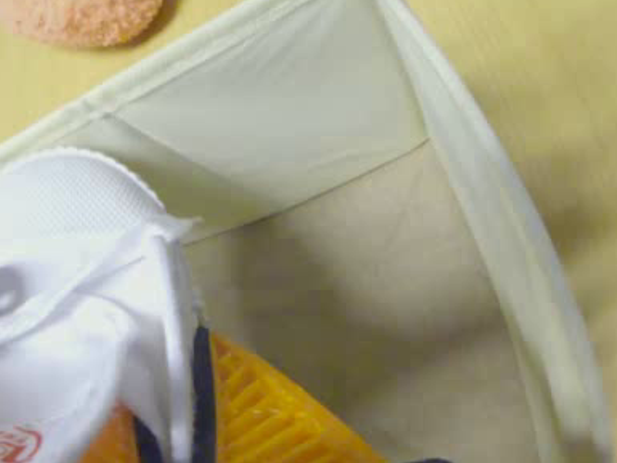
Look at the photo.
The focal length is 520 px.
For this image, determine the depth of the spot at column 226, row 144. Answer: Roughly 20 cm.
which of the spot at column 290, row 149 and the spot at column 129, row 157 does the camera see from farther away Answer: The spot at column 290, row 149, it's more distant.
In three-dimensional space, how far apart are the spot at column 226, row 144 and the spot at column 379, row 136? Answer: They're about 7 cm apart.
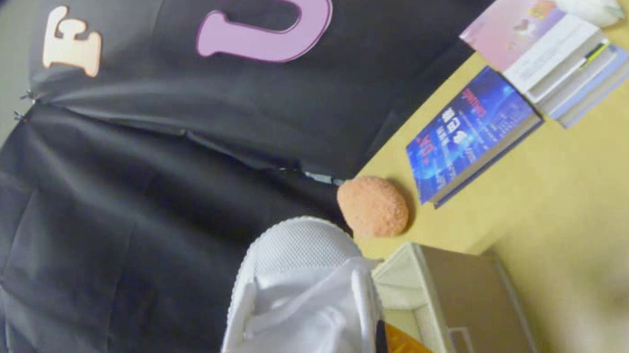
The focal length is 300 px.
For this image, determine the depth of the spot at column 216, row 115. Answer: Roughly 83 cm.
which of the spot at column 578, row 303 and the spot at column 501, row 186 does the camera see from farther away Answer: The spot at column 501, row 186, it's more distant.
In three-dimensional space, how far apart are the spot at column 578, row 303 and the spot at column 501, row 186? Answer: They're about 23 cm apart.
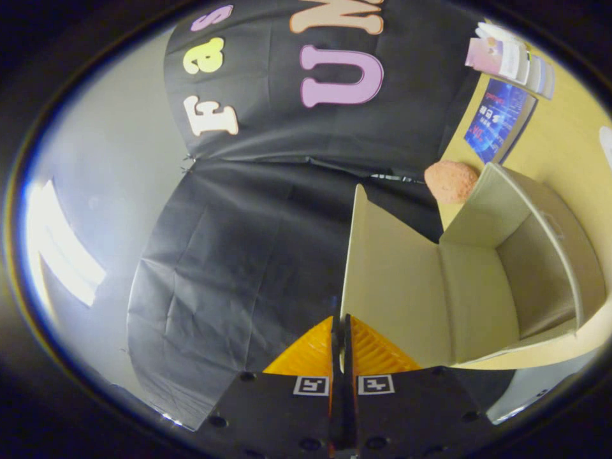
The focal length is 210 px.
For this image, determine the depth of the spot at column 250, row 181. Answer: Roughly 91 cm.
which of the spot at column 387, row 357 and the spot at column 176, row 189 does the camera see from farther away Answer: The spot at column 176, row 189, it's more distant.
In three-dimensional space, how far apart are the spot at column 176, row 189 and the spot at column 387, row 357? Answer: They're about 115 cm apart.
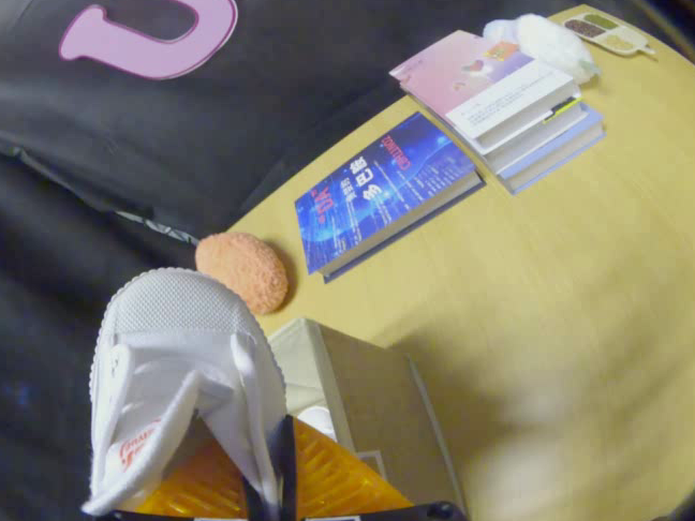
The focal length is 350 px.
For this image, determine the depth of the spot at column 286, row 310. Answer: Roughly 51 cm.
which of the spot at column 282, row 201 and the spot at column 472, row 242 does the camera see from farther away Answer: The spot at column 282, row 201, it's more distant.
In three-dimensional space, how far apart are the spot at column 286, row 310 and the spot at column 472, row 242? Answer: They're about 28 cm apart.
